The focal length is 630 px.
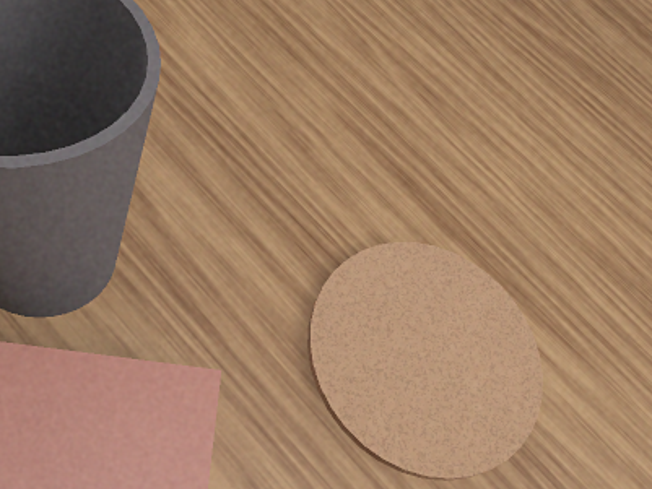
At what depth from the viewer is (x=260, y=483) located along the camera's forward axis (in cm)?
20.2

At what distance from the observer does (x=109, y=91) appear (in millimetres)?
183

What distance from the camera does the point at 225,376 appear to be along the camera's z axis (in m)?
0.22

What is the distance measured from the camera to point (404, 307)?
0.25 meters

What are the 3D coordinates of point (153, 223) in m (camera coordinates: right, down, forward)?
(-0.066, -0.008, 0.240)

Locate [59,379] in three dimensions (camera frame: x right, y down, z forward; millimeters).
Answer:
(-77, 39, 179)

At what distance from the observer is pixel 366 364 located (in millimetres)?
231

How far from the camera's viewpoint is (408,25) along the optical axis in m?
0.35

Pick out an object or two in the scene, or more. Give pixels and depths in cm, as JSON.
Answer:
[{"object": "block", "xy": [91, 437], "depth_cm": 17.3}, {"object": "cup", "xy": [2, 90], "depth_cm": 18.8}, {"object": "coaster", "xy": [425, 361], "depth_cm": 23.9}]

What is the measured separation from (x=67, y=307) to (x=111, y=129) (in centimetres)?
9.2

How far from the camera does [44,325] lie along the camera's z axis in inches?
8.21

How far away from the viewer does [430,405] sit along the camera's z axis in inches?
9.04

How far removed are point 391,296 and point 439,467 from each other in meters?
0.07
